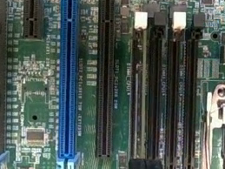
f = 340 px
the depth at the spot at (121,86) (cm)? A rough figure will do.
20
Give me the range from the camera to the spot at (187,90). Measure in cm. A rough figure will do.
20
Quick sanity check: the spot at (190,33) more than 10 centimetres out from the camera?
yes
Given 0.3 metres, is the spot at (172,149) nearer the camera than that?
yes
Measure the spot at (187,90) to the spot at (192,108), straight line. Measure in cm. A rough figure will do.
1
